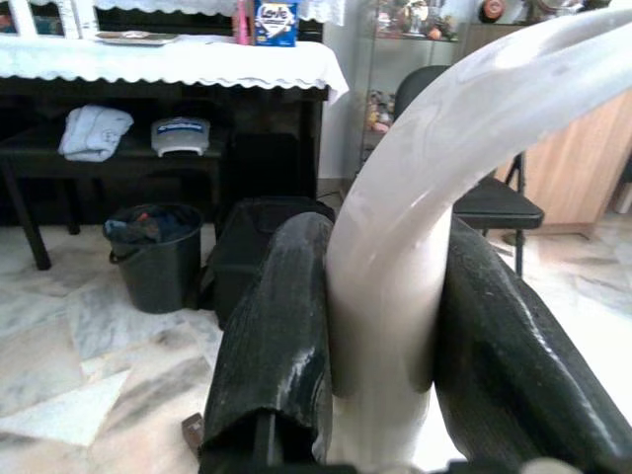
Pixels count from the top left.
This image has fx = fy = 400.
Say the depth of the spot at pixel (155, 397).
96.7 cm
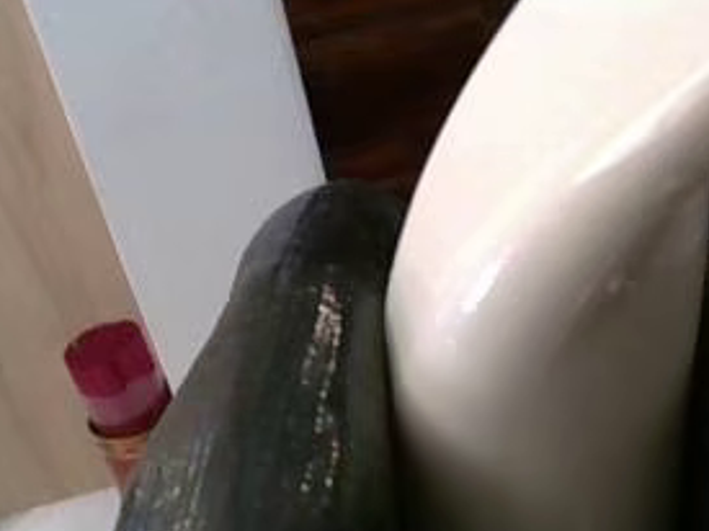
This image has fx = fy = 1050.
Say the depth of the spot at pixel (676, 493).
6.7 cm
